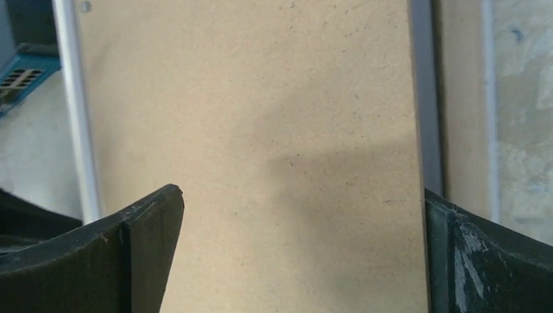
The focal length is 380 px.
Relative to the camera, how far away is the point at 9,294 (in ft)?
0.204

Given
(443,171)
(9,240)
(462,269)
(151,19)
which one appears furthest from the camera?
(9,240)

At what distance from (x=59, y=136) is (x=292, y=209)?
12.72 inches

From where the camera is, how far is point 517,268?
71 mm

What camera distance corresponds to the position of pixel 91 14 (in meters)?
0.306

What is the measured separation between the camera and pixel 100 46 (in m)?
0.303

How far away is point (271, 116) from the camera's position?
0.192 meters

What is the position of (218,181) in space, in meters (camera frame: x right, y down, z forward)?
(-0.034, 0.015, 0.227)

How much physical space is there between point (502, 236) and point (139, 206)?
102 millimetres

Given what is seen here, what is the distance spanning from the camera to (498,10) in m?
0.143

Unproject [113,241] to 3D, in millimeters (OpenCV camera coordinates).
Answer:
(-41, 22, 96)

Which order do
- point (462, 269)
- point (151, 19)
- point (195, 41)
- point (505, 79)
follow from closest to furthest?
point (462, 269) → point (505, 79) → point (195, 41) → point (151, 19)

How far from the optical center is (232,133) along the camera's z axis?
8.39 inches

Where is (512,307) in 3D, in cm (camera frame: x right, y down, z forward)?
(4.8, 3.1, 7.3)

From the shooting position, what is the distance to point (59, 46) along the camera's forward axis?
35.5 centimetres

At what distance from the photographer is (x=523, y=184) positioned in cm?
14.5

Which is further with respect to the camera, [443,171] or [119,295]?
[443,171]

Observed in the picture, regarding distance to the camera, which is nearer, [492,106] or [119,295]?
[119,295]

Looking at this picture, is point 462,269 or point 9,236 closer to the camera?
point 462,269

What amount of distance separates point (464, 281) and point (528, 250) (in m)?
0.020

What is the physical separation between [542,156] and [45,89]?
45.0 centimetres

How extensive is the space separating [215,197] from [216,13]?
0.107 metres

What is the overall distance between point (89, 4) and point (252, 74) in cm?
19.3
